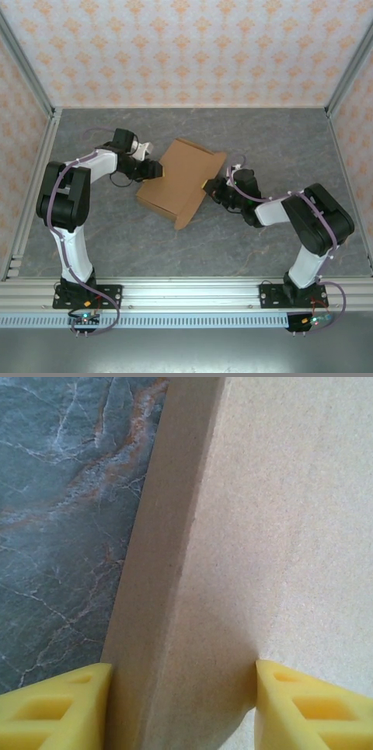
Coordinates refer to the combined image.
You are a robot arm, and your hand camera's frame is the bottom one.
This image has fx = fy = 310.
Do you know how far the fingertips are from the paper box seen at [296, 532]? In mm, please.
59 millimeters
